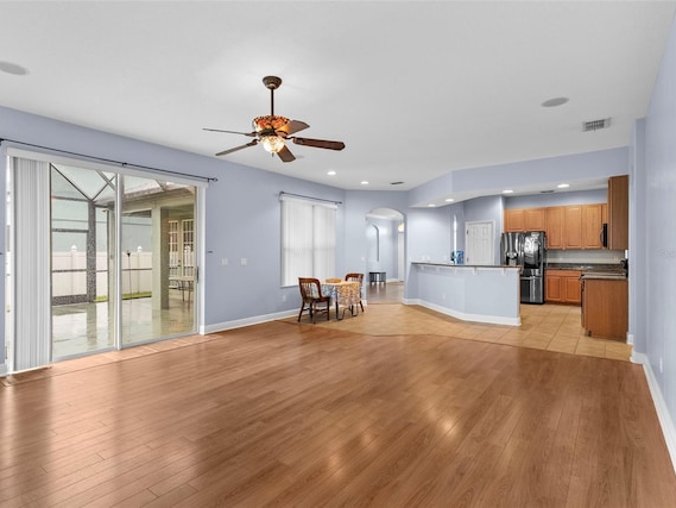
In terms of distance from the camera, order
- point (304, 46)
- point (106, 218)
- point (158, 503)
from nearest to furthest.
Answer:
point (158, 503)
point (304, 46)
point (106, 218)

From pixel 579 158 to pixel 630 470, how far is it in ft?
16.6

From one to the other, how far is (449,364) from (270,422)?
7.76ft

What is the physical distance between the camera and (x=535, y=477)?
2219 millimetres

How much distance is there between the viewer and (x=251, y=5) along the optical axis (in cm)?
234

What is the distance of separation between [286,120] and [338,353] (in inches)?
118

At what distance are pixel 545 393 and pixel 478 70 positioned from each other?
297cm

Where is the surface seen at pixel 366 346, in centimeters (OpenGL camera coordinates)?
(39, -129, -523)

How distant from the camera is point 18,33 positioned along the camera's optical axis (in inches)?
102

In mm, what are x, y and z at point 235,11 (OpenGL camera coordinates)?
(-665, 1570, -2395)

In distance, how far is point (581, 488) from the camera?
2122 millimetres

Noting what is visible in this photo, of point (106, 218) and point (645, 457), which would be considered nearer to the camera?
point (645, 457)

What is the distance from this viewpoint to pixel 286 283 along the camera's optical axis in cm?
761

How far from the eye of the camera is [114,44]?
2.77 m

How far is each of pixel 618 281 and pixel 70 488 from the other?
6.68 m

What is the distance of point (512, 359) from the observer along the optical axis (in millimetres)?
4617

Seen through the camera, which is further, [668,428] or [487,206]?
[487,206]

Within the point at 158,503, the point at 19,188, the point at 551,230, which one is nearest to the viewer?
the point at 158,503

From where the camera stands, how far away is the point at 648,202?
3.92 m

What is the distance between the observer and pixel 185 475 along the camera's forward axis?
2177 mm

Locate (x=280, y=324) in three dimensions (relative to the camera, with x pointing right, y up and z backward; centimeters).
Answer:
(-105, -129, -681)

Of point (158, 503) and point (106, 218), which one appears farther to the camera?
point (106, 218)

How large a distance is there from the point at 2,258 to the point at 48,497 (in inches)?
121
